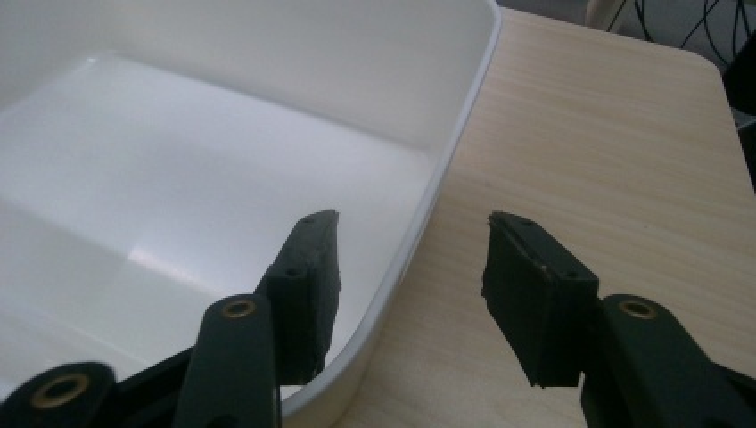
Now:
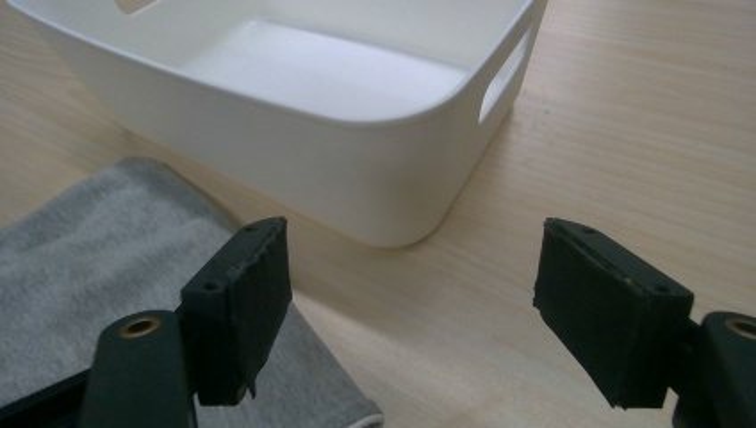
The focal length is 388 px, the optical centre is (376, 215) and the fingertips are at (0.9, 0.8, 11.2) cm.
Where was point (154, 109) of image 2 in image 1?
out of view
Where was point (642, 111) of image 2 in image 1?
[587, 182]
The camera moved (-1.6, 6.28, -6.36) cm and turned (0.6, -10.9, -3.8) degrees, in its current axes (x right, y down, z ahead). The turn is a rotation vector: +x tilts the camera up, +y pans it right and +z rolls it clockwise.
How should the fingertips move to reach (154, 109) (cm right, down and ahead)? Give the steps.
Match in image 1: out of view, so can't triangulate
Depth ≈ 20.3 cm
Right of the camera = (x - centre x) * depth / focal length = (154 - 376) * 20.3 / 388 = -11.6 cm
Down from the camera = (y - centre y) * depth / focal length = (109 - 215) * 20.3 / 388 = -5.5 cm
Offset = (right, down, depth) - fingertips = (-11.6, -5.5, 20.3) - (0.9, 0.8, 11.2) = (-12.5, -6.3, 9.1) cm
If I closed now, would that point be between the fingertips? no
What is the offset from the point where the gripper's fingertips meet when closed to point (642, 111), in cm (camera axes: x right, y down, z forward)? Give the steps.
Match in image 1: (587, 182)
Lens distortion: small
Without the rotation = (587, 182) rotated by (-0.6, 10.9, 3.8) degrees = (697, 200)
Parallax in y = 200 - 111 = 89 px
Pixels from centre = 200 - 215 = -15 px
Depth = (focal length * move down - pixels from centre * move ahead) / parallax = (388 * 6.28 - (-15) * (-6.36)) / 89 = (2436.64 - 95.4) / 89 = 2341.24 / 89 = 26.3 cm
Right of the camera ≈ 18.3 cm
Down from the camera ≈ -7.1 cm
Offset = (right, down, depth) - fingertips = (18.3, -7.1, 26.3) - (0.9, 0.8, 11.2) = (17.4, -7.9, 15.1) cm
If I closed now, would that point be between the fingertips? no
